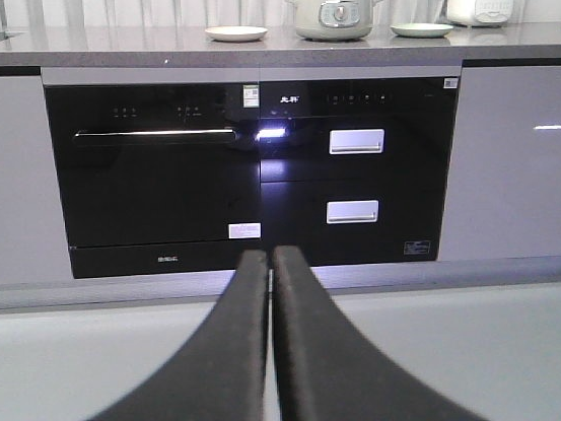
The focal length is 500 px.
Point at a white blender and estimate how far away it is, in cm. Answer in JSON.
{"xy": [493, 0], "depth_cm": 184.2}
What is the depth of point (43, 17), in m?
1.958
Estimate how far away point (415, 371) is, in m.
1.349
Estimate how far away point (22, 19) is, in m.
1.943
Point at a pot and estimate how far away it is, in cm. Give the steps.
Location: (326, 17)
Endpoints: (295, 17), (372, 15)
Size in the image = √((372 − 295)² + (17 − 15)²) = 77 px
True size ≈ 24.4 cm
Depth = focal length × true size ÷ size in the image = 500 × 24.4 ÷ 77 = 158.4 cm
